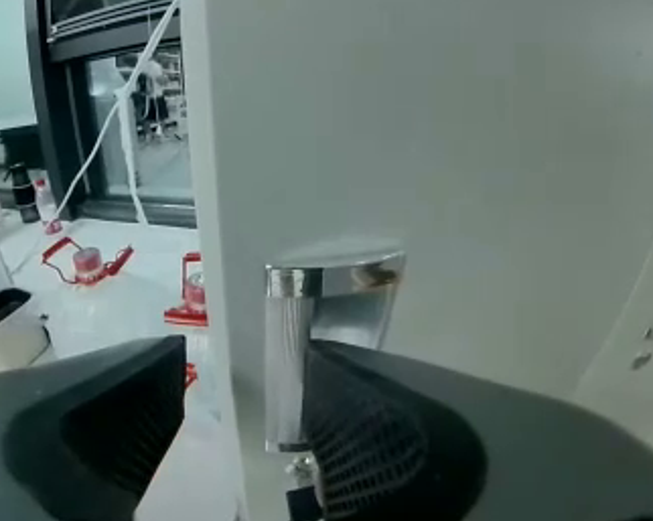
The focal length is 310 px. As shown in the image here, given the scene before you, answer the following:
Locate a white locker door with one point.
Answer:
(457,53)

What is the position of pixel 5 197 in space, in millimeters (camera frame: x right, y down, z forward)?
(-1365, -203, 836)

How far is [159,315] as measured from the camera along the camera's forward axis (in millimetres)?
567

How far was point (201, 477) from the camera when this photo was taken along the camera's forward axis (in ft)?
1.138

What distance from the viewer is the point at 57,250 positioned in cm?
51.4

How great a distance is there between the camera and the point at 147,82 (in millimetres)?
857

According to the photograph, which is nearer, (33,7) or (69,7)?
(33,7)

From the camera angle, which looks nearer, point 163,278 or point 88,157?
point 163,278

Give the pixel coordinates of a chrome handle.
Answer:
(286,351)

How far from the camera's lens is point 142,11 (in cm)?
59.5

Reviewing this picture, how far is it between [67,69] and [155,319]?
1.023m

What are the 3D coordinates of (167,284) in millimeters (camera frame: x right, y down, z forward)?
(-395, 74, 708)

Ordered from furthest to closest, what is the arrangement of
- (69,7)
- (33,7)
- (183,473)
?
1. (69,7)
2. (33,7)
3. (183,473)

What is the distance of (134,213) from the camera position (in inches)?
39.07

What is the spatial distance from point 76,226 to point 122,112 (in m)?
0.702

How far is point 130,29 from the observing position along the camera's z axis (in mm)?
621

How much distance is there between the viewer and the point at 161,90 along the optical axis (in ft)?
2.911

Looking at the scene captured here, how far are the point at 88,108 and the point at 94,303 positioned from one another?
0.892m

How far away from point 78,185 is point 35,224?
0.252 meters
